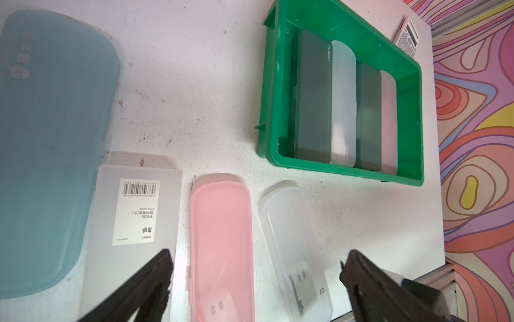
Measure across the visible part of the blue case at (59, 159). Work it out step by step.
Actual size ≈ 21.6 cm
Edge pixels: (59, 15), (59, 281)
Apparent size = 281 - 15 = 266 px
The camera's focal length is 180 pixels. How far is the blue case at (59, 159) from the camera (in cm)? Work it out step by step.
Distance from the camera = focal length * actual size / apparent size = 180 * 21.6 / 266 = 14.6 cm
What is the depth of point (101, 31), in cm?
18.4
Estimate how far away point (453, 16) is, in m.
0.577
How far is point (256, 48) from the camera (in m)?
0.271
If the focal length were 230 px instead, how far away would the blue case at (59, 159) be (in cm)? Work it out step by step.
Distance from the camera = focal length * actual size / apparent size = 230 * 21.6 / 266 = 18.7 cm
